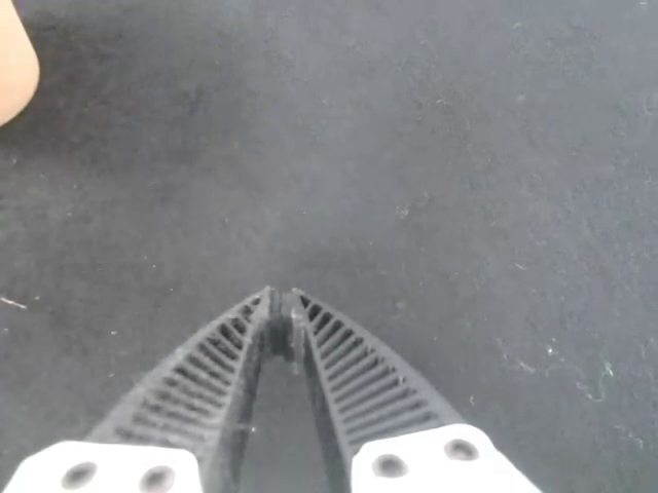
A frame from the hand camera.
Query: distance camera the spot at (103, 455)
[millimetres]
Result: 76
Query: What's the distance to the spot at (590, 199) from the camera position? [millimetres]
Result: 187
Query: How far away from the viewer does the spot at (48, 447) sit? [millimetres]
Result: 141
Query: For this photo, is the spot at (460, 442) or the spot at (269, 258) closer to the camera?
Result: spot at (460, 442)
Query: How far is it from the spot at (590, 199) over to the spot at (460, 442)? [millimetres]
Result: 145
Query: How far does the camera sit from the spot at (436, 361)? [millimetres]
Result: 162
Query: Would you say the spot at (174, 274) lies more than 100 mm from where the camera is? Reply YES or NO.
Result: YES
